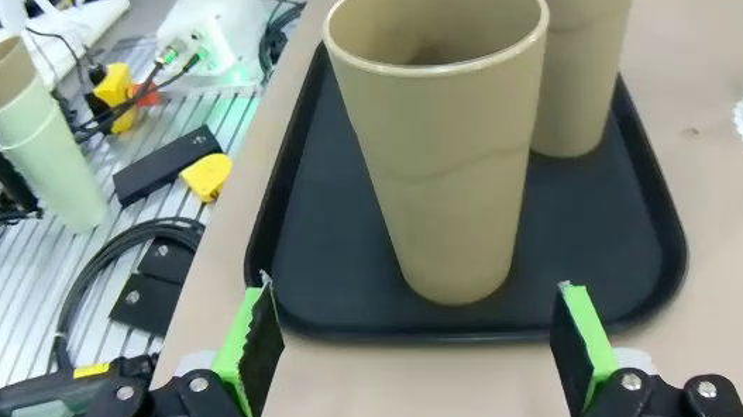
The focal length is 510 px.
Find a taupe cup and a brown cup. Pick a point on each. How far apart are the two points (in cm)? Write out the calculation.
Taupe cup: at (436, 51), depth ≈ 24.3 cm
Brown cup: at (0, 72), depth ≈ 39.4 cm
Offset in the image plane ≈ 42.4 cm
Depth offset = 39.4 - 24.3 = 15.1 cm
Distance = sqrt(offset in the image plane^2 + depth offset^2) = sqrt(42.4^2 + 15.1^2) = 45.0 cm
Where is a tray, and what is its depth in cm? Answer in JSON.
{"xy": [598, 224], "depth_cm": 29.9}
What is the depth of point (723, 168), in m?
0.318
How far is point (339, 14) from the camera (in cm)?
20.1
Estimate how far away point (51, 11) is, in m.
0.906
